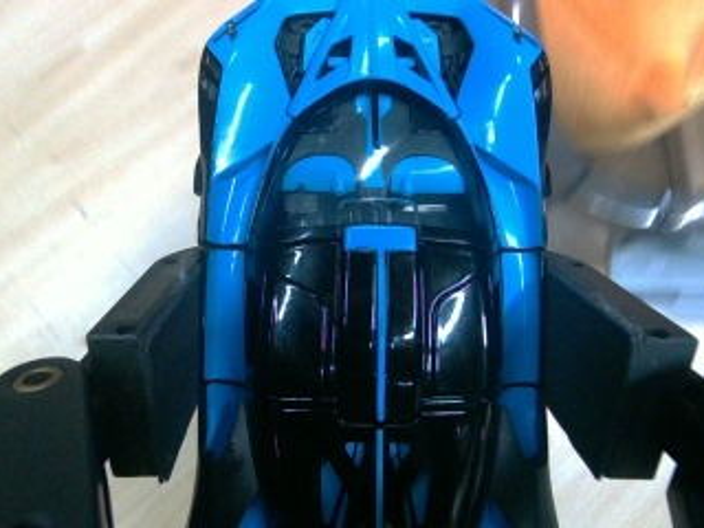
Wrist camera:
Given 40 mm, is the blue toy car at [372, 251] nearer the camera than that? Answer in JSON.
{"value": false}

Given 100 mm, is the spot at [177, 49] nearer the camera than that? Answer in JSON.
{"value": false}

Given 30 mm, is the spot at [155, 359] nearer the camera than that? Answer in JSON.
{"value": false}

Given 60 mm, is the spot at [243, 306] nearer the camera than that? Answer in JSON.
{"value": false}

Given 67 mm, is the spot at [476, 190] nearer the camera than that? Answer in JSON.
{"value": false}

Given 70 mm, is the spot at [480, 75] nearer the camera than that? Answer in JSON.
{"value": false}

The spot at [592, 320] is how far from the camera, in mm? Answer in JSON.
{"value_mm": 78}

